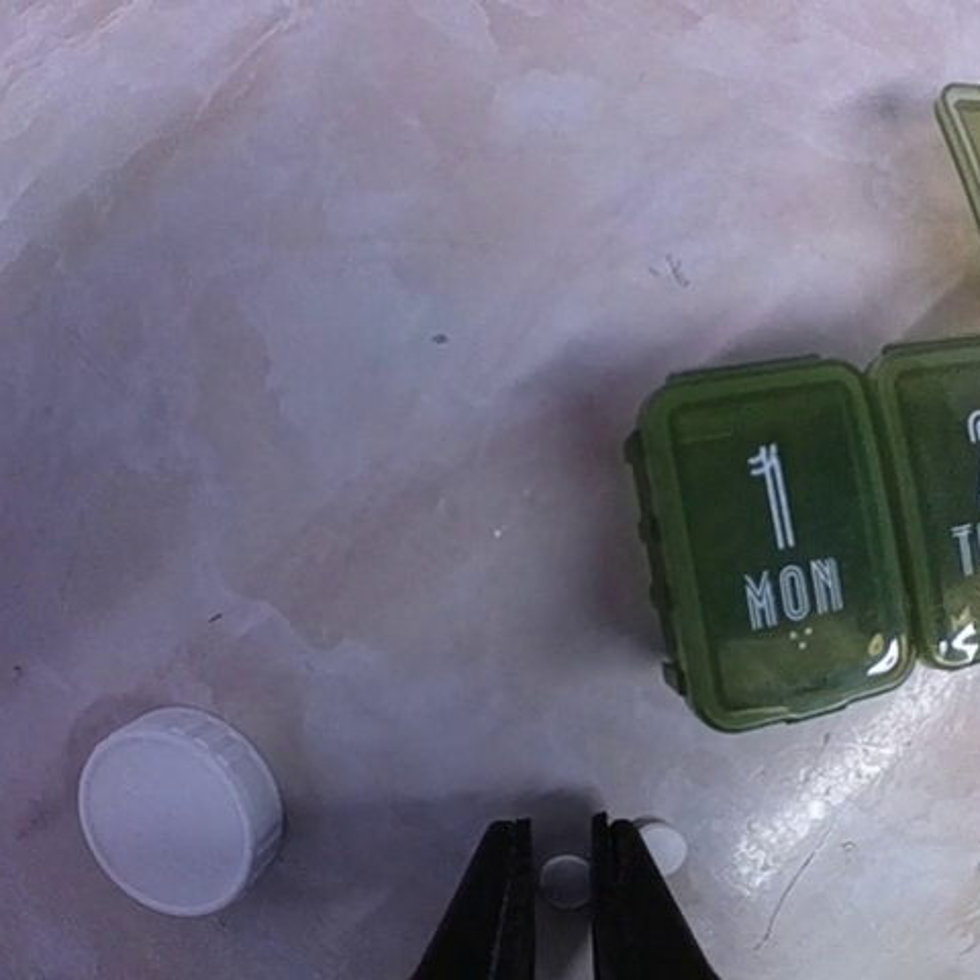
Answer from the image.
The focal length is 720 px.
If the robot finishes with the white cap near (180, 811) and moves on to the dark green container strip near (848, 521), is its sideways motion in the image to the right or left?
Right.

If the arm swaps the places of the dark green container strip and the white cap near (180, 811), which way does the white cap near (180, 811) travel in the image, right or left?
Right.

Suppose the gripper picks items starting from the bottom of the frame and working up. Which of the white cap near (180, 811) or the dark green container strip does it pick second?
The dark green container strip.

